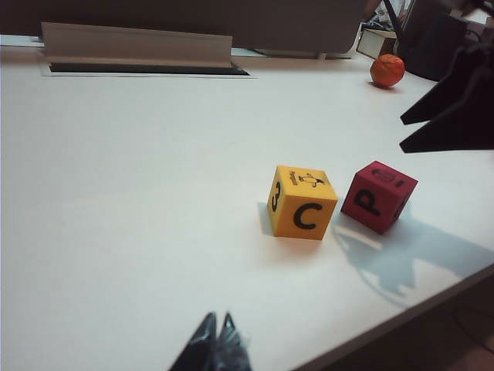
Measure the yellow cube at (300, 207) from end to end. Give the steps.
True size ≈ 6.9 cm
Endpoints: (297, 238), (306, 168)
Size in the image = √((306 − 297)² + (238 − 168)²) = 71 px
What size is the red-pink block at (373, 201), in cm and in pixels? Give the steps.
True size ≈ 6.8 cm
Endpoints: (362, 223), (391, 169)
Size in the image = √((391 − 362)² + (223 − 169)²) = 61 px
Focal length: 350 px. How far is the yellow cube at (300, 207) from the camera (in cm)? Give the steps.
Depth = focal length × true size ÷ size in the image = 350 × 6.9 ÷ 71 = 34.0 cm
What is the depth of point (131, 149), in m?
0.421
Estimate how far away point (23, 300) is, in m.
0.238
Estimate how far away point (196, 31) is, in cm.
77.1
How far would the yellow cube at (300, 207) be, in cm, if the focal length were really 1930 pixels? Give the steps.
Depth = focal length × true size ÷ size in the image = 1930 × 6.9 ÷ 71 = 187.6 cm
